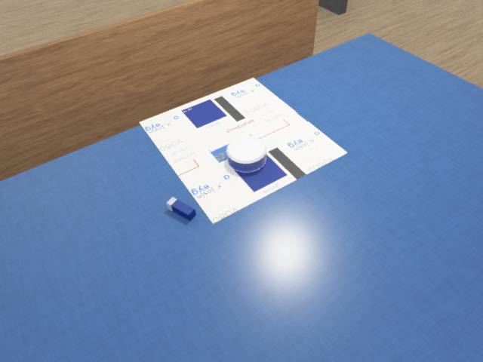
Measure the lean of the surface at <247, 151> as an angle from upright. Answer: 90 deg
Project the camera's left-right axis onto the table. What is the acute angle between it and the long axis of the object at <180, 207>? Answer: 34 deg
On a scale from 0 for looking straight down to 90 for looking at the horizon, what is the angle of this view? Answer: 43 deg
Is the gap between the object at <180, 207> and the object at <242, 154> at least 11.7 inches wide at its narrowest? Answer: Nope
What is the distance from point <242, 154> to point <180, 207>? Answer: 6.7 inches
